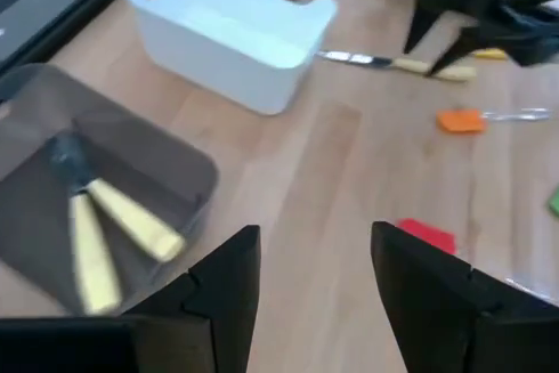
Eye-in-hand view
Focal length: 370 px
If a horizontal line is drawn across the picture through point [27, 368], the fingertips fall above it.
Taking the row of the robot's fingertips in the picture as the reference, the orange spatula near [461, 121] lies above it.
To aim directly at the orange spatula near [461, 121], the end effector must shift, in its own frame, down.
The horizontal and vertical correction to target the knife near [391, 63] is 14 centimetres to the right and 2 centimetres up.
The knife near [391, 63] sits 49 centimetres from the camera.
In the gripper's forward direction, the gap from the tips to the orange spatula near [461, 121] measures 35 centimetres.
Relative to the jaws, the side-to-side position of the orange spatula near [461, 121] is 21 centimetres to the right.
